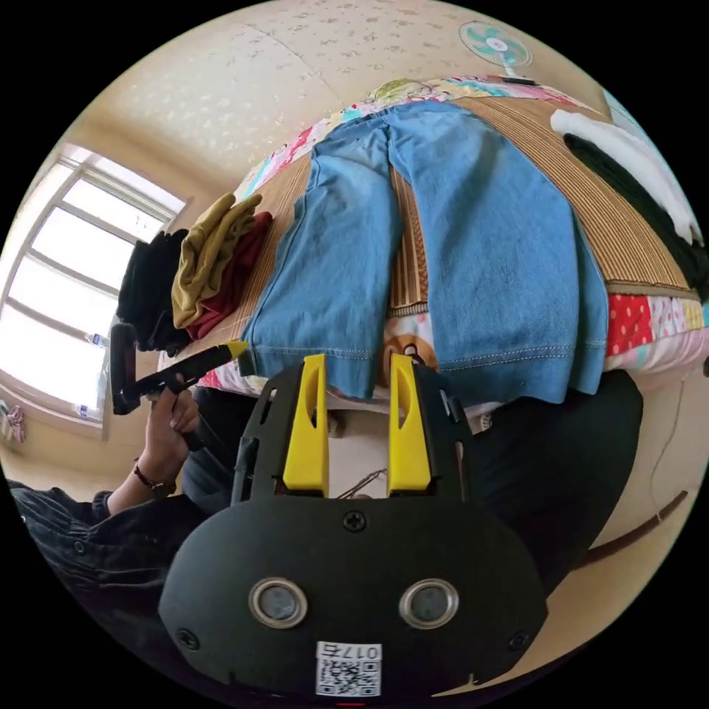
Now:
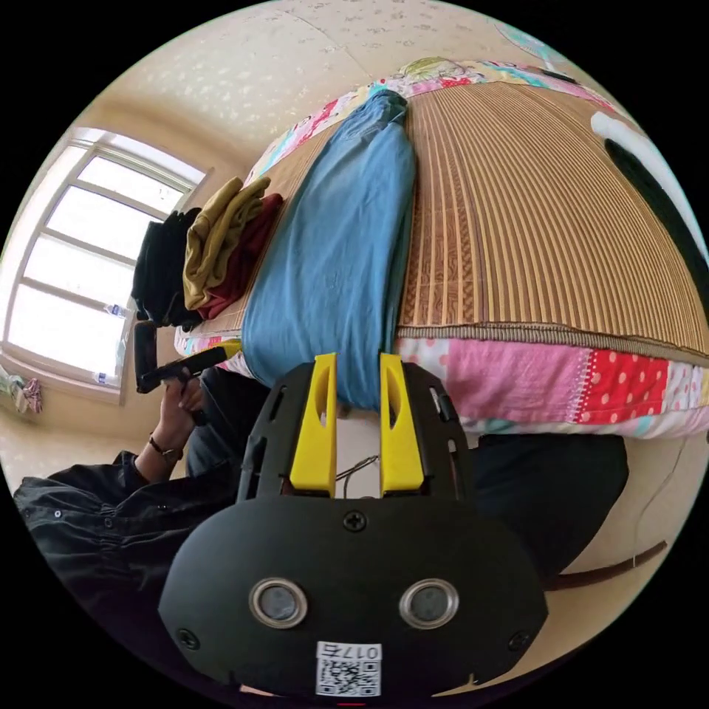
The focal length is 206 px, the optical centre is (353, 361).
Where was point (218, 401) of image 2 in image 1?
[212, 425]
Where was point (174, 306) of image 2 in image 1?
[161, 326]
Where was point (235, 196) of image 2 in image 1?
[228, 211]
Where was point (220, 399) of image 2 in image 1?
[214, 421]
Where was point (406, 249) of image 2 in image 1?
[409, 243]
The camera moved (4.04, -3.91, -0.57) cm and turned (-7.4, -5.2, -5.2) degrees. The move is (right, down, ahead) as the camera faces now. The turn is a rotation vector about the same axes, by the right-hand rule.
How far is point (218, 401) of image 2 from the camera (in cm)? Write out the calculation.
Same point in image 1: (212, 425)
Lens distortion: too large to triangulate
Estimated depth ≈ 43.0 cm
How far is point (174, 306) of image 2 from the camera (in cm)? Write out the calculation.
Same point in image 1: (161, 326)
Lens distortion: too large to triangulate
Estimated depth ≈ 45.4 cm
